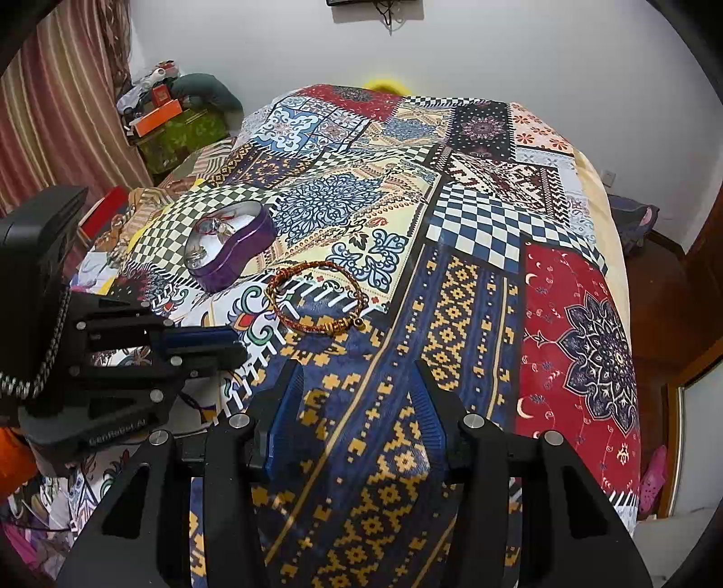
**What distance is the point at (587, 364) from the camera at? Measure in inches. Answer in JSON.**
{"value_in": 5.5}

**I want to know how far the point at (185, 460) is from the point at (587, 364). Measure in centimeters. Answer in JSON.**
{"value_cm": 22.6}

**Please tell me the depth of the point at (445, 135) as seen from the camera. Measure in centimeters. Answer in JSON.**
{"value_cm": 51.1}

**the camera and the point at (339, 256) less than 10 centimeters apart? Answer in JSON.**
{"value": false}

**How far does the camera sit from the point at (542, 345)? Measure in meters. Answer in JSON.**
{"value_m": 0.158}

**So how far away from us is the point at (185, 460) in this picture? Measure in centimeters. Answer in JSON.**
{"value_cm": 6.1}

